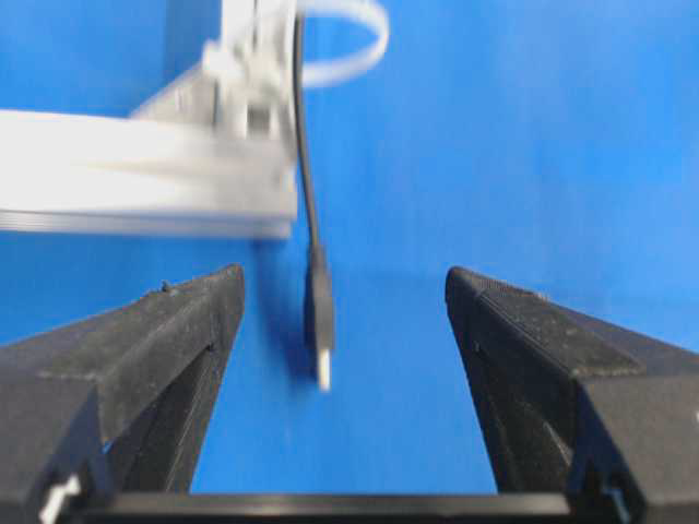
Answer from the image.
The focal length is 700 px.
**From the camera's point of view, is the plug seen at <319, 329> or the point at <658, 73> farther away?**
the point at <658, 73>

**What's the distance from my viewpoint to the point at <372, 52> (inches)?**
11 in

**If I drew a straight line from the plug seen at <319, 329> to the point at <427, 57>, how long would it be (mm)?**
132 mm

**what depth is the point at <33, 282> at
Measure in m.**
0.24 m

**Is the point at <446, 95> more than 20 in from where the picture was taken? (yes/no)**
no

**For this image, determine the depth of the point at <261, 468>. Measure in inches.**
9 in

